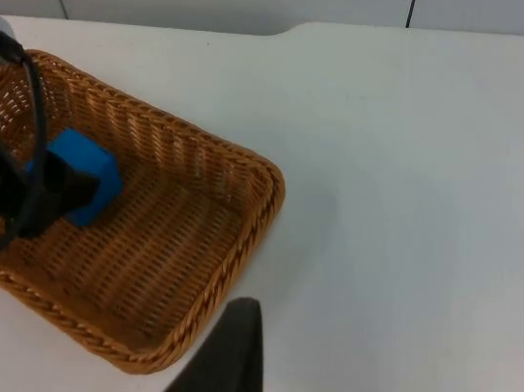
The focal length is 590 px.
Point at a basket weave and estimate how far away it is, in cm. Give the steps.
Pixel: (133, 283)
Edges: (59, 326), (163, 112)
Apparent size = sqrt((163 - 59)**2 + (326 - 112)**2) = 238 px
Actual size ~ 19.5 cm
Depth = focal length * actual size / apparent size = 590 * 19.5 / 238 = 48.3 cm
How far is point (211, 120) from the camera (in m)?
0.596
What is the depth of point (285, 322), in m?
0.477
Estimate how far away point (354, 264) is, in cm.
50.8
